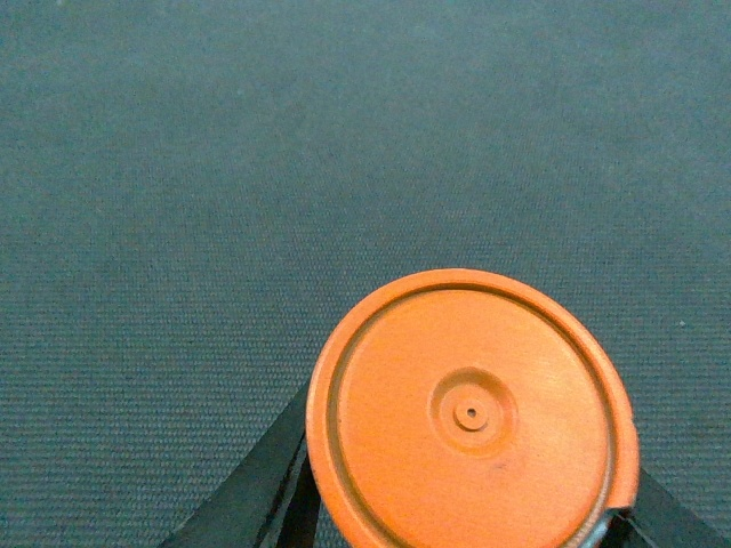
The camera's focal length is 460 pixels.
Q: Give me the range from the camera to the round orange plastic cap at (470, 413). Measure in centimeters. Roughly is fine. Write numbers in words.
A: Seven centimetres.
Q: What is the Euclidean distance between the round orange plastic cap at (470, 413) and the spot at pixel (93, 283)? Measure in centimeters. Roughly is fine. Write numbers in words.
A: Nineteen centimetres.
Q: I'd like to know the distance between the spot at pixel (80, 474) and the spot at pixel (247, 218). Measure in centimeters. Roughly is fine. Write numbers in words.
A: Twelve centimetres.
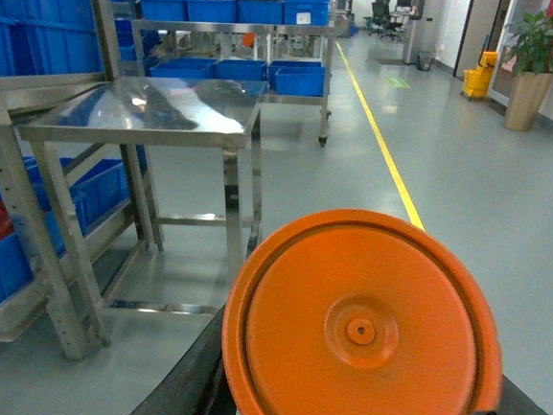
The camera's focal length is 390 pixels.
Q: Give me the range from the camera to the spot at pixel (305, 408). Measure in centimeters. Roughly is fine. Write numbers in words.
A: Six centimetres.
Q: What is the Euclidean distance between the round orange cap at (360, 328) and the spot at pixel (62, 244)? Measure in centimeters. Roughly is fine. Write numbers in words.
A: One hundred thirty-seven centimetres.
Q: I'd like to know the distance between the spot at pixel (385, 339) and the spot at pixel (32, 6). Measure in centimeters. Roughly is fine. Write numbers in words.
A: One hundred thirty-seven centimetres.
